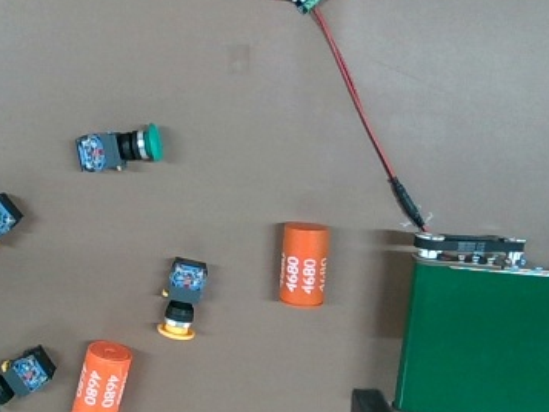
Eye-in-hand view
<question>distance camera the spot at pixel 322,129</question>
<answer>It's 24.3 inches away.</answer>
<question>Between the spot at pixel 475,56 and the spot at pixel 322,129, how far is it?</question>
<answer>Approximately 6.9 inches.</answer>
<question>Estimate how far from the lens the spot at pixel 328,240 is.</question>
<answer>I'd estimate 25.1 inches.</answer>
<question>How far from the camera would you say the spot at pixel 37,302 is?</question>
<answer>It's 24.0 inches away.</answer>
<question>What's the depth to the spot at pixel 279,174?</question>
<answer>The camera is 24.4 inches from the spot at pixel 279,174.</answer>
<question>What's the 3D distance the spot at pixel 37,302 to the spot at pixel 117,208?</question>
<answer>Somewhere around 5.2 inches.</answer>
